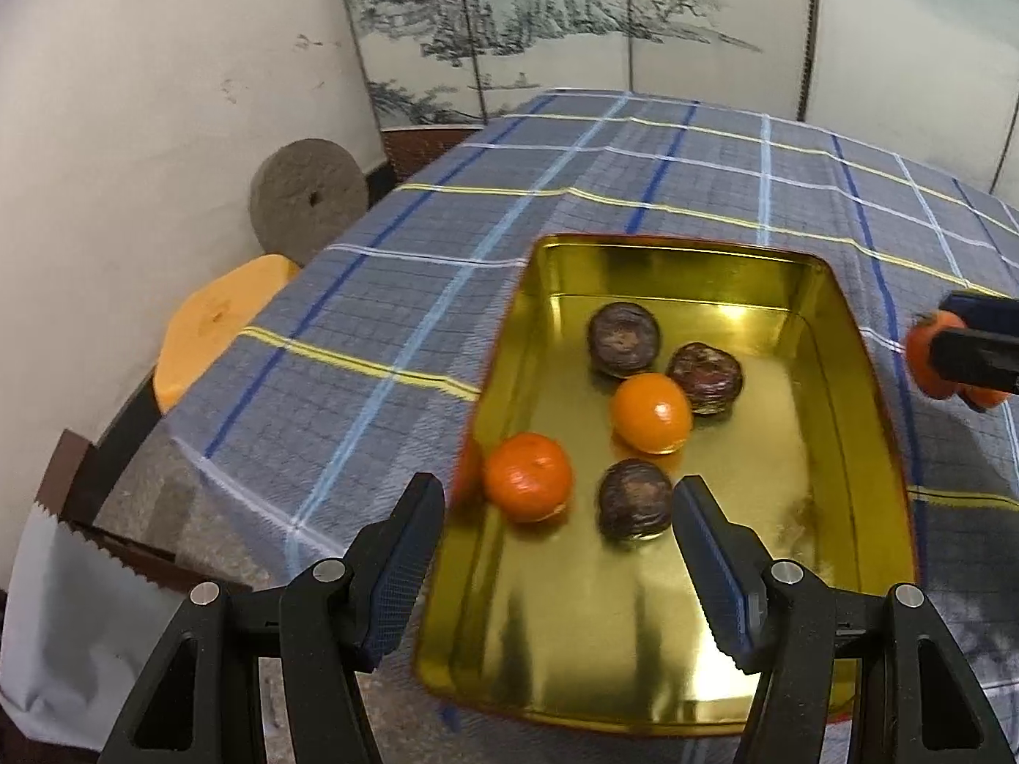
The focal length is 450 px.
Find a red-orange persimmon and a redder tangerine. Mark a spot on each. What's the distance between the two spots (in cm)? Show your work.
Red-orange persimmon: at (920, 354), depth ≈ 13.8 cm
Redder tangerine: at (527, 476), depth ≈ 17.5 cm
Offset across the image ≈ 16.6 cm
Depth offset = 17.5 − 13.8 = 3.7 cm
Distance = √(offset across the image² + depth offset²) = √(16.6² + 3.7²) = 17.0 cm
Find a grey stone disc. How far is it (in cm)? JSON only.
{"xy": [308, 208], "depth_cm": 129.1}
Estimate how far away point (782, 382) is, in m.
0.23
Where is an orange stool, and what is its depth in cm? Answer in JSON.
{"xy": [210, 323], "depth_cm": 57.1}
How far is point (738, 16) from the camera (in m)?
0.69
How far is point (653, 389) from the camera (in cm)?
19.7
